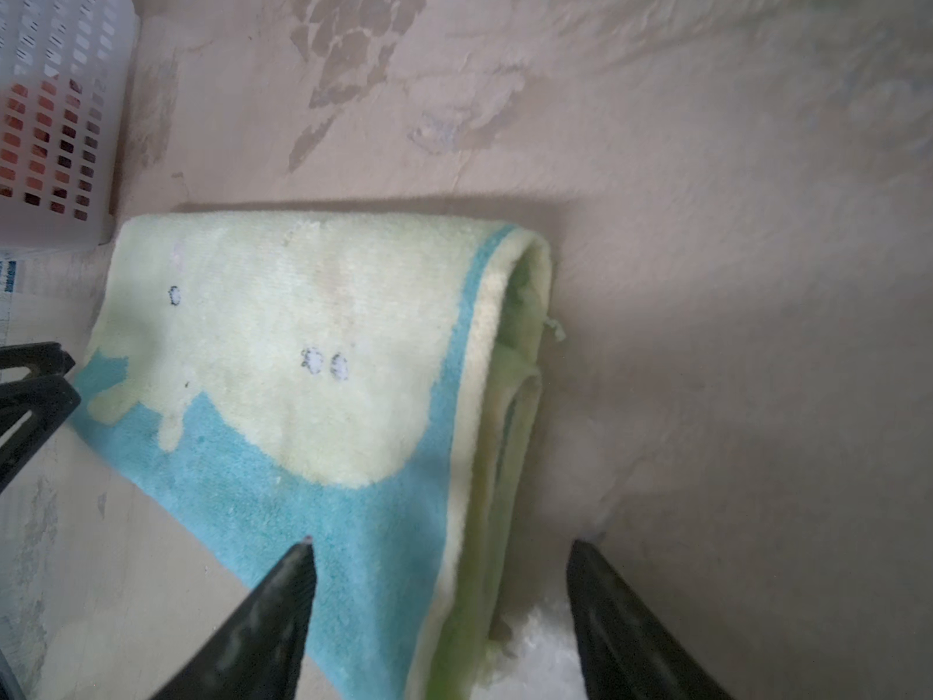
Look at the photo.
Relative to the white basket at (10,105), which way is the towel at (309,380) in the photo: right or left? right
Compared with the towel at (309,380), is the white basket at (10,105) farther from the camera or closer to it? farther
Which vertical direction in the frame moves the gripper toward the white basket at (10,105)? up
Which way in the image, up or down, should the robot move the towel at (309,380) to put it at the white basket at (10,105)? up
